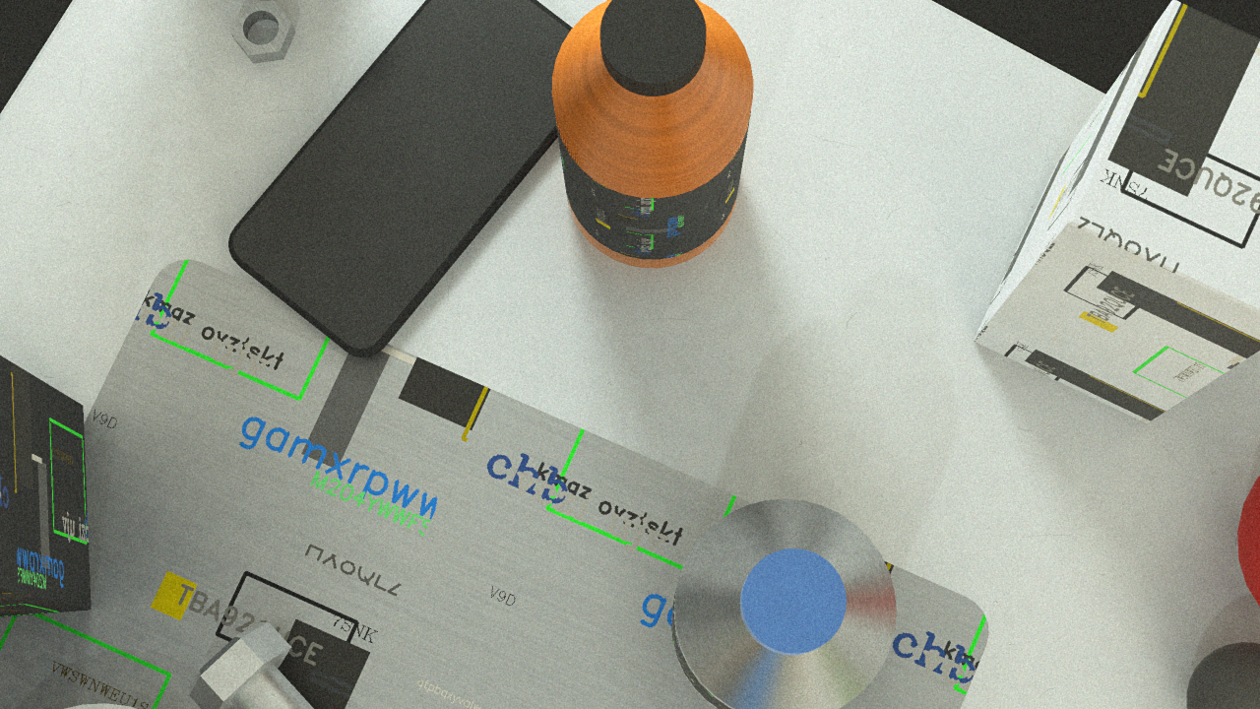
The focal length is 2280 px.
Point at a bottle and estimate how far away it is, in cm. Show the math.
Location: (783, 609)
Edge pixels: (673, 604), (895, 604)
Size in pixels = 895 - 673 = 222 px
Actual size ~ 6.7 cm
Distance from the camera = focal length * actual size / size in pixels = 2280 * 6.7 / 222 = 68.8 cm
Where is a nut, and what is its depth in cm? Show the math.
Location: (254, 16)
Edge pixels: (241, 48), (283, 15)
Size in pixels = sqrt((283 - 241)**2 + (48 - 15)**2) = 53 px
Actual size ~ 1.9 cm
Distance from the camera = focal length * actual size / size in pixels = 2280 * 1.9 / 53 = 81.7 cm
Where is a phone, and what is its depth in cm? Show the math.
Location: (407, 168)
Edge pixels: (344, 96), (491, 217)
Size in pixels = sqrt((491 - 344)**2 + (217 - 96)**2) = 190 px
Actual size ~ 6.9 cm
Distance from the camera = focal length * actual size / size in pixels = 2280 * 6.9 / 190 = 82.8 cm
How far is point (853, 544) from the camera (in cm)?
69.1
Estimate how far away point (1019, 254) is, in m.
0.78
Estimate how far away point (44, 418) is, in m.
0.75
